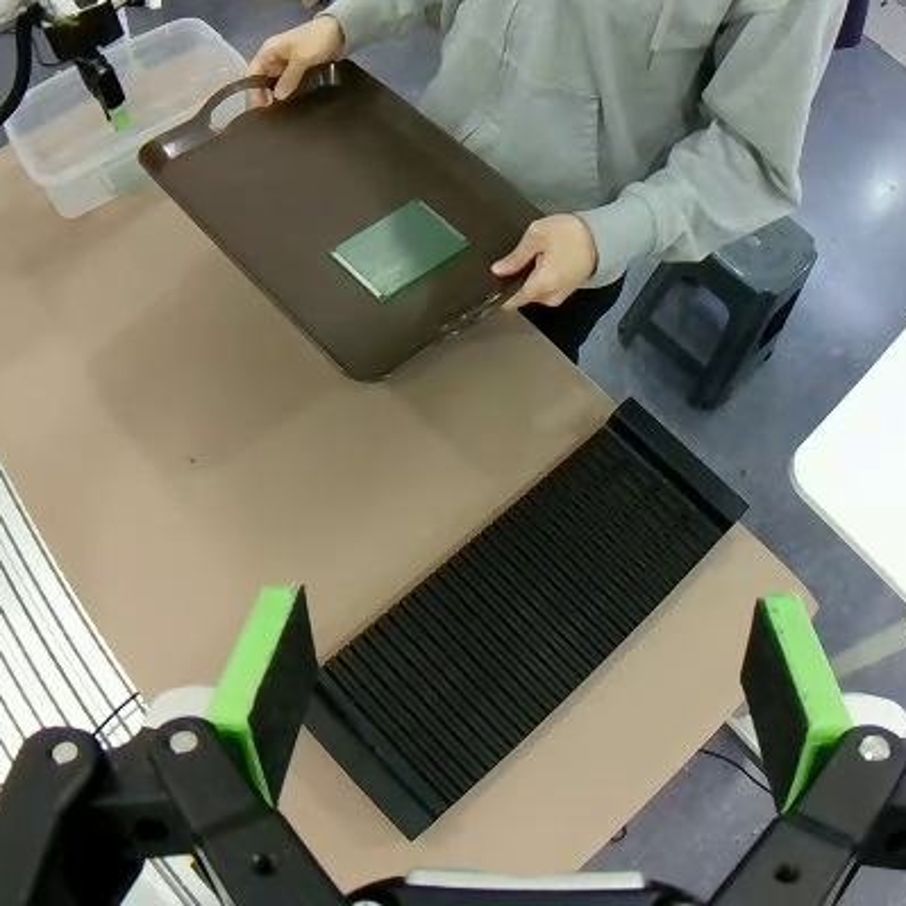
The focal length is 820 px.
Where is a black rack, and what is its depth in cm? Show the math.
Position in the image: (530, 611)
Edges: (462, 548), (583, 680)
Size in pixels = √((583 − 462)² + (680 − 548)²) = 179 px
Actual size ≈ 17.6 cm
Depth = focal length × actual size / size in pixels = 820 × 17.6 / 179 = 80.6 cm
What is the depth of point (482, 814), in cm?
68.0
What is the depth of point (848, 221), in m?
2.442
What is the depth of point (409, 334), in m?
0.737
